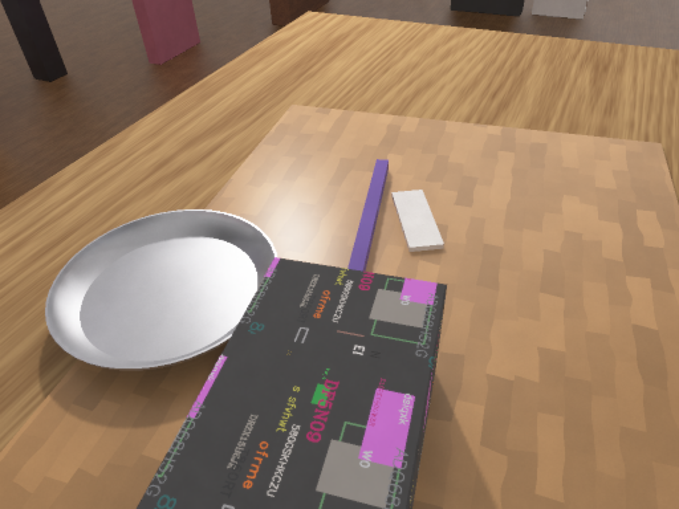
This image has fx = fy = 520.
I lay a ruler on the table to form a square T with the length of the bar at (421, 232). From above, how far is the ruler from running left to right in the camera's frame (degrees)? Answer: 4 degrees
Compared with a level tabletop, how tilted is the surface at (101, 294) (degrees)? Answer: 0 degrees
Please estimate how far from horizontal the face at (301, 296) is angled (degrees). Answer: 0 degrees
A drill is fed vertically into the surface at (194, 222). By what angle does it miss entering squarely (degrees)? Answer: 43 degrees
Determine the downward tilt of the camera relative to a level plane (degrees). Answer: 41 degrees
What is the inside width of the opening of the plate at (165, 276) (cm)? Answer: 13 centimetres
